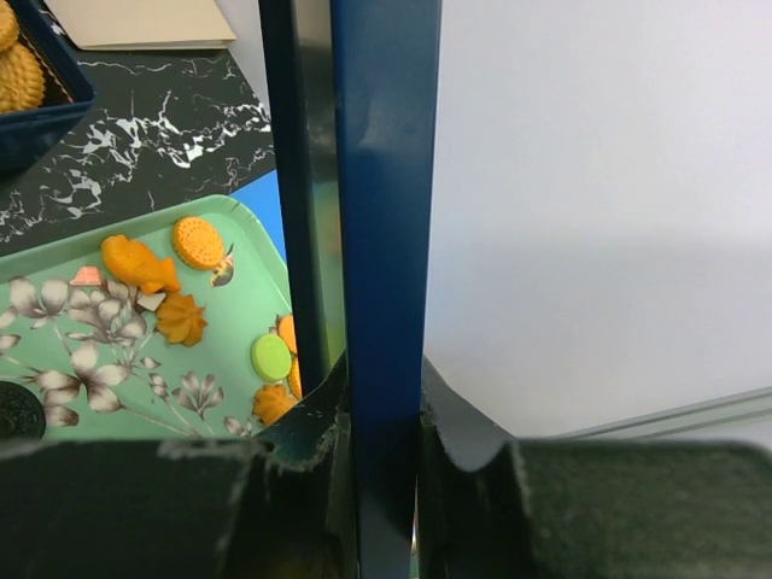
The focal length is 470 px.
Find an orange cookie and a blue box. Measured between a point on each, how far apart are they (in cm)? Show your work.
Orange cookie: at (197, 240), depth ≈ 40.2 cm
Blue box: at (30, 133), depth ≈ 27.0 cm
Difference in the image plane ≈ 6.4 cm
Depth difference = 40.2 - 27.0 = 13.2 cm
Total distance = √(difference in the image plane² + depth difference²) = √(6.4² + 13.2²) = 14.7 cm
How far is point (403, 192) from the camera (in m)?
0.071
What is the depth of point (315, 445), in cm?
7.3
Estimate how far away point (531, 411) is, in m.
0.737
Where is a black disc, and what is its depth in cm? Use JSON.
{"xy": [22, 415], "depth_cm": 25.3}
